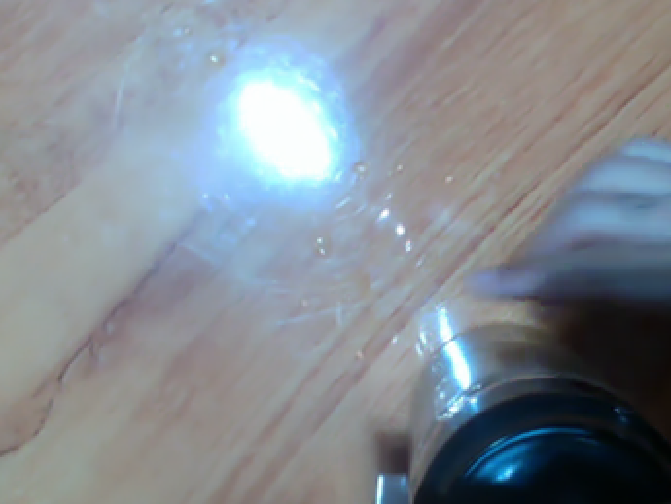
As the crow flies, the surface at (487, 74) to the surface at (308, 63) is 6 cm.
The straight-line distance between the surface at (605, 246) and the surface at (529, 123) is 5 cm.
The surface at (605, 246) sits 27 cm from the camera.
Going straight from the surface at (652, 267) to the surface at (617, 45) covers 8 cm.
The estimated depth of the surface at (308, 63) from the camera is 30 cm.
